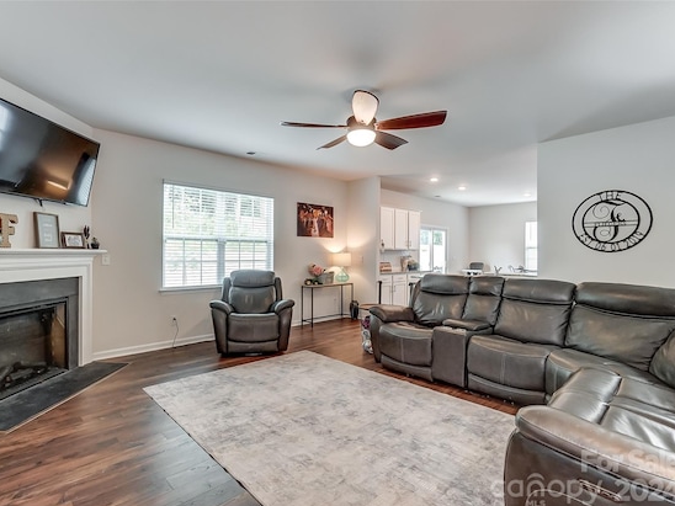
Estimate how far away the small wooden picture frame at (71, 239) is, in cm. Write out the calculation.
Opposite edges: (60, 239), (85, 240)
Real size ≈ 26.2 cm
Size in the image = sqrt((85 - 60)^2 + (240 - 239)^2) = 25 px
Focal length ≈ 340 px
Depth = focal length * real size / size in the image = 340 * 26.2 / 25 = 356.3 cm
